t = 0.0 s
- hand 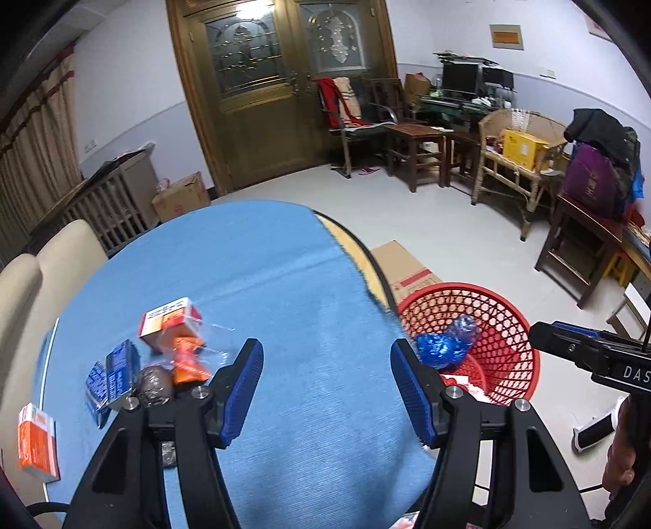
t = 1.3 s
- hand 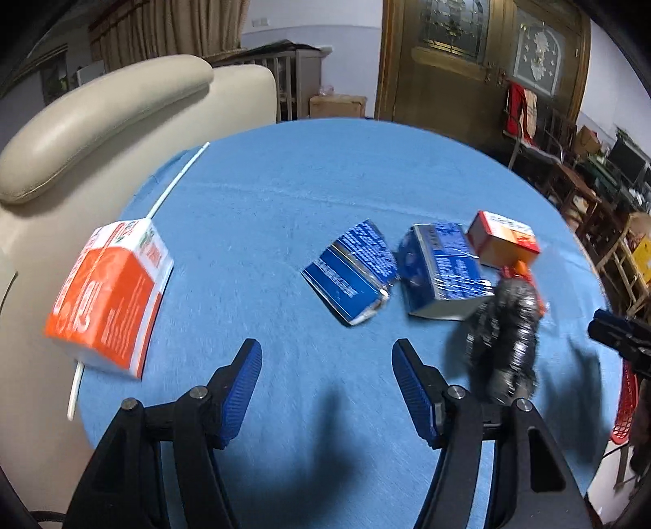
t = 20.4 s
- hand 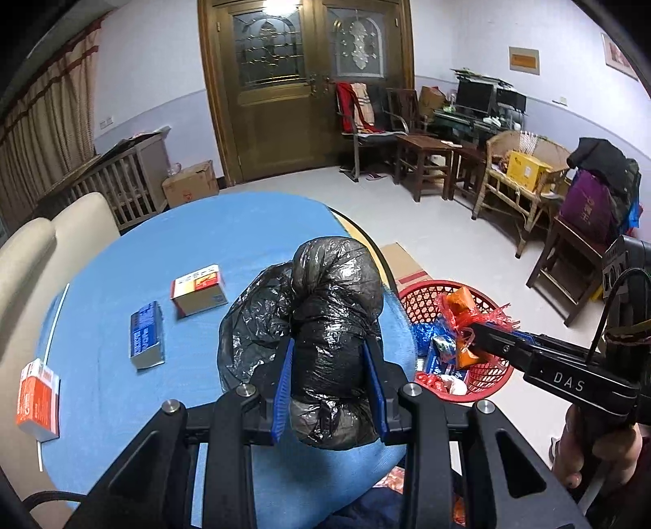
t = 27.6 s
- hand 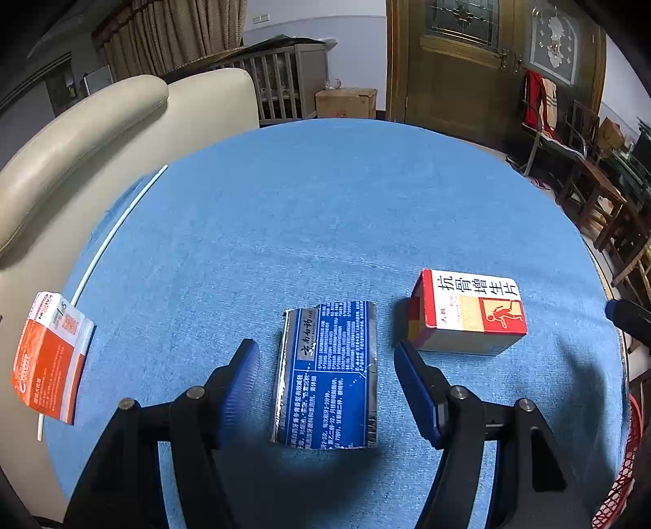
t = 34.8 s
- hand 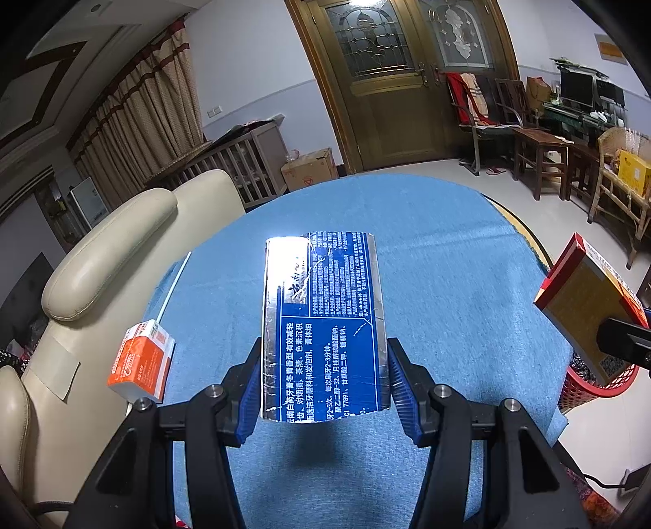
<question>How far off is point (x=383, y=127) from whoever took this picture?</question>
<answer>219.2 cm from the camera.</answer>
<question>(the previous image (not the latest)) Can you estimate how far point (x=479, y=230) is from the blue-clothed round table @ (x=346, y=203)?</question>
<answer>Straight line: 16.0 cm.</answer>
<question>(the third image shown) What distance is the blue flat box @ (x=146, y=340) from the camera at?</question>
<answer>It's roughly 26.9 cm from the lens.</answer>
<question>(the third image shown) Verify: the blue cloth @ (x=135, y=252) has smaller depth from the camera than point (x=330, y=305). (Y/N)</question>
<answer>N</answer>
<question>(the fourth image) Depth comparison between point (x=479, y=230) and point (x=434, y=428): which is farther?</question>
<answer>I think point (x=479, y=230).</answer>
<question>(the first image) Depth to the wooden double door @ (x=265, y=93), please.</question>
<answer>190.3 cm or so.</answer>
